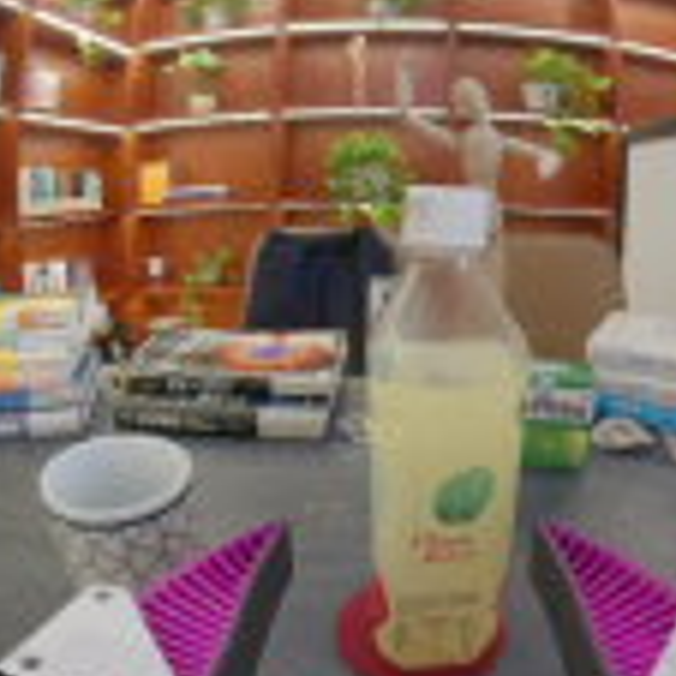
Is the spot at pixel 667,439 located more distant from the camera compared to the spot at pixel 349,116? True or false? False.
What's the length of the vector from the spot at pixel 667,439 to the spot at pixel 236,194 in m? 2.43 metres.
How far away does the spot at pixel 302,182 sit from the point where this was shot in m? 2.49 metres.
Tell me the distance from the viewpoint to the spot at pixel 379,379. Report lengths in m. 0.17 metres.
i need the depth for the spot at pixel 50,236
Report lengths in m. 2.17 metres.
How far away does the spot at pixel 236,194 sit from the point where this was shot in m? 2.54 metres.
